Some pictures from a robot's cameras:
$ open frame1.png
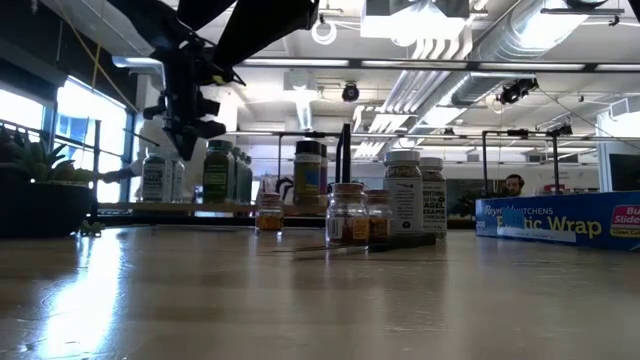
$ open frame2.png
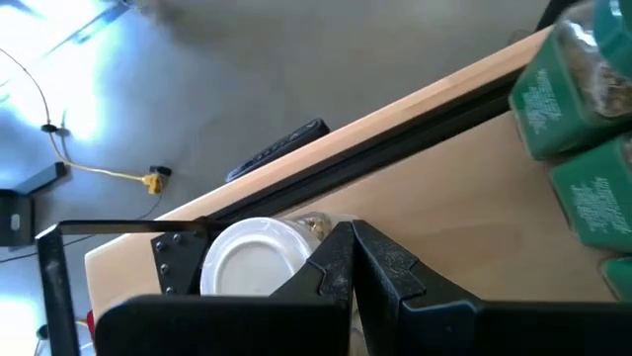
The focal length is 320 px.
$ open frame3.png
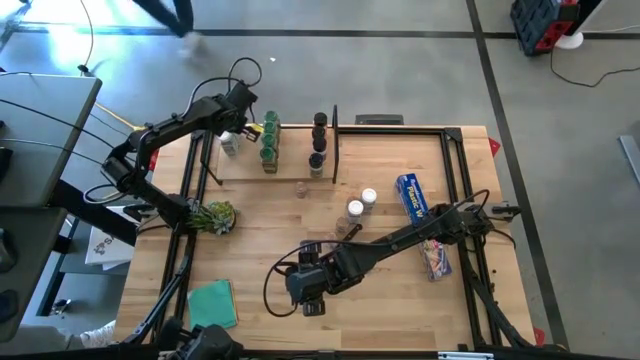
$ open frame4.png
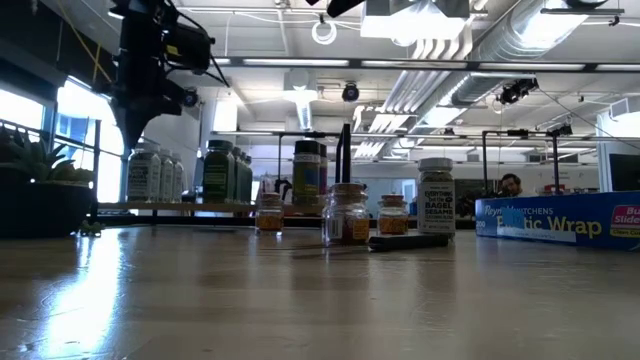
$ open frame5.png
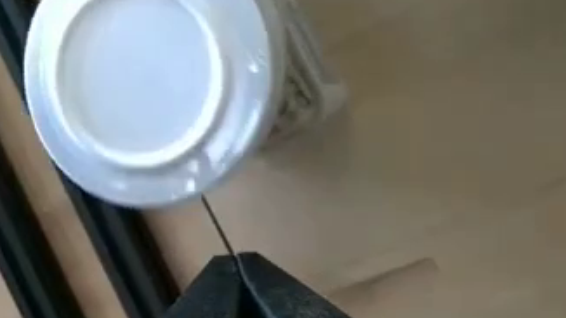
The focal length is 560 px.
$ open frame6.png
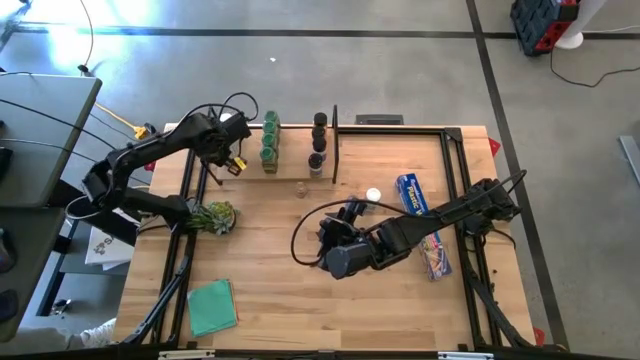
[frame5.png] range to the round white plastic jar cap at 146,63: 8.9 cm.
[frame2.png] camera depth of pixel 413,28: 105.4 cm.
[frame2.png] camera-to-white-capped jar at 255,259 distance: 11.1 cm.
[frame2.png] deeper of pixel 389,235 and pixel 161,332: Pixel 389,235.
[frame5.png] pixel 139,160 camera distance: 9.1 cm.
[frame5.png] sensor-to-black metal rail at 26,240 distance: 25.3 cm.
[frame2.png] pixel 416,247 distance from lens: 18.6 cm.
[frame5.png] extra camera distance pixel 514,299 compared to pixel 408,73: 4.7 cm.
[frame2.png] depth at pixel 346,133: 24.3 cm.
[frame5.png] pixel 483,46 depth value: 18.2 cm.
